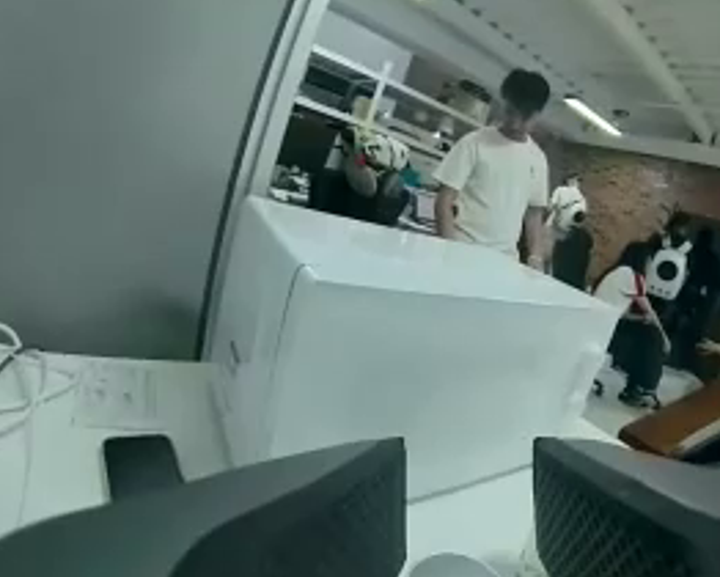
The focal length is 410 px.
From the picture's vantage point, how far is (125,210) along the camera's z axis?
0.575 metres

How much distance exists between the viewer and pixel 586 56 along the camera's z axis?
314.3 cm

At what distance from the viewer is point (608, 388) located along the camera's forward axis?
2805mm

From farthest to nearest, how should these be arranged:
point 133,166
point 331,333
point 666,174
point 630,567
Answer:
point 666,174 > point 133,166 > point 331,333 > point 630,567

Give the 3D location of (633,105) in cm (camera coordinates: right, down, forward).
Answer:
(285.4, -195.1, 349.2)

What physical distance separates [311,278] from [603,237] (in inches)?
171.36

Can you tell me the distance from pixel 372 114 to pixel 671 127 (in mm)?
3133

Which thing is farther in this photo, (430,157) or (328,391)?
(430,157)

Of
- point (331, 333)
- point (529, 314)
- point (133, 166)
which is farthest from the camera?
point (133, 166)

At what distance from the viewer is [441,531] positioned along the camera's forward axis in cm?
41.2

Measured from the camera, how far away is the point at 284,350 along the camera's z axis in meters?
0.323

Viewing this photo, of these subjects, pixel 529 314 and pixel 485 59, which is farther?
pixel 485 59

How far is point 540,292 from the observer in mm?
465

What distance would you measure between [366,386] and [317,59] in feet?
11.422

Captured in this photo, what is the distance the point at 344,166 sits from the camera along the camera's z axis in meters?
1.949

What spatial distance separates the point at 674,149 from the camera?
129.11 inches

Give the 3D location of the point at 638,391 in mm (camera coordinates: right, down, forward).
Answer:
(1972, 822, 2558)

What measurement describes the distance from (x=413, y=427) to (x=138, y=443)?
0.284 metres

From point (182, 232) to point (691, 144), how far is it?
4.669 metres

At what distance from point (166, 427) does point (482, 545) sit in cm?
36.7

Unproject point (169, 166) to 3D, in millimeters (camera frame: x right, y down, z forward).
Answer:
(-280, -167, 586)

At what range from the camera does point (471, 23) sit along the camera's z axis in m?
3.377

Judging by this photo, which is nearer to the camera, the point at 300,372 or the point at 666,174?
the point at 300,372
